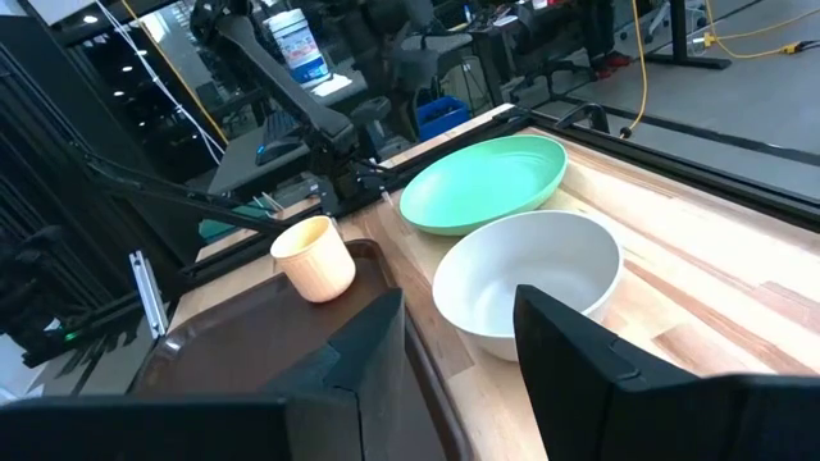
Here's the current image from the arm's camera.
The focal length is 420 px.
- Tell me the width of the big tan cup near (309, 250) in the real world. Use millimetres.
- About 80 millimetres
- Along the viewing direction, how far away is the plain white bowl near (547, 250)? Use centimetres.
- About 43.9 centimetres
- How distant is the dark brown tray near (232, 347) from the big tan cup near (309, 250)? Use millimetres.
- About 182 millimetres
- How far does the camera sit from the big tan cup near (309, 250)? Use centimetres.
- About 50.4 centimetres
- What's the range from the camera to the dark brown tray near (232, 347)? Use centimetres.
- About 55.0 centimetres
